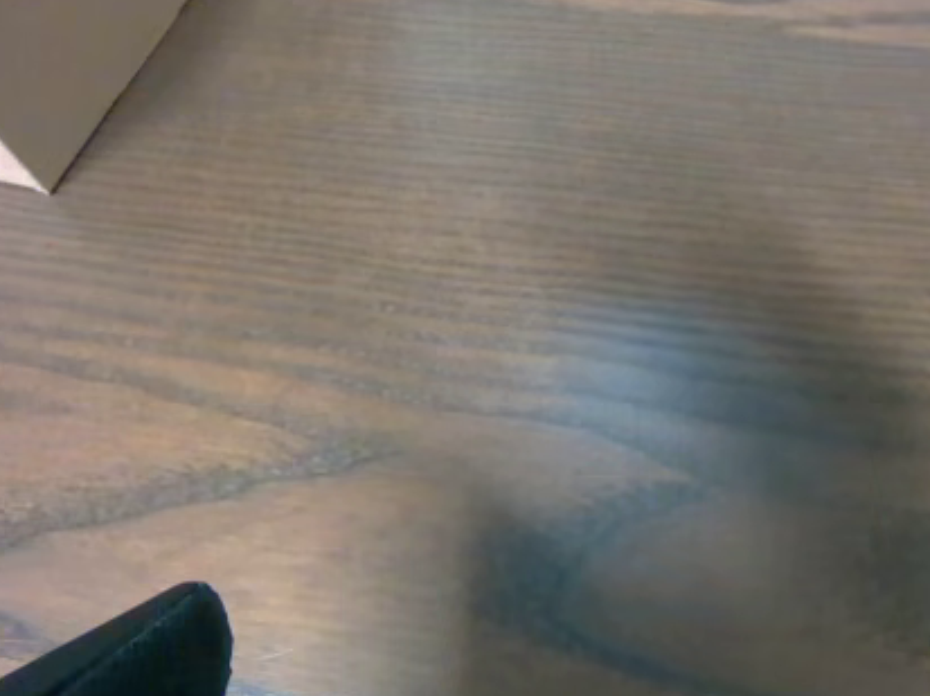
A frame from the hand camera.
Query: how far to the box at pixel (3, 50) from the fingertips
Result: The straight-line distance between the gripper tips and the box at pixel (3, 50) is 22.3 cm.
